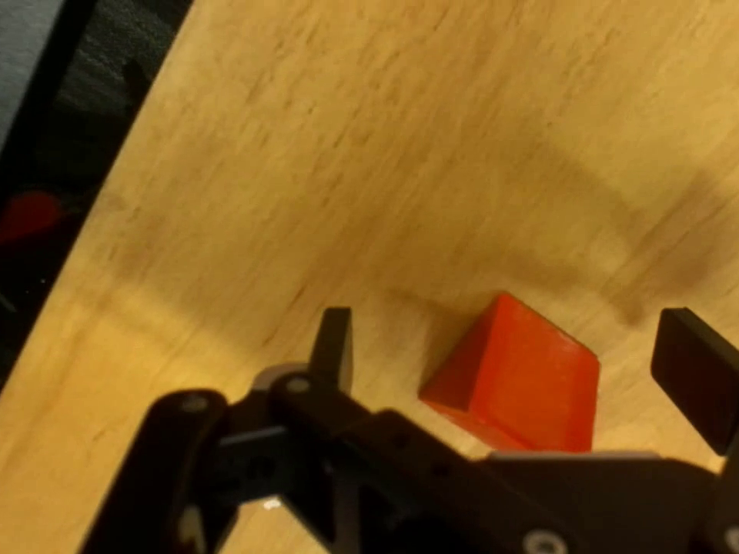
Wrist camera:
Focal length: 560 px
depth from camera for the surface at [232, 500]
113 mm
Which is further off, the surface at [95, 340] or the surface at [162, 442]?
The surface at [95, 340]
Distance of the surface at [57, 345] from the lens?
192 mm
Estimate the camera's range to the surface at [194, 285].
181 mm
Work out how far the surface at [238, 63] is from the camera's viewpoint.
160 mm
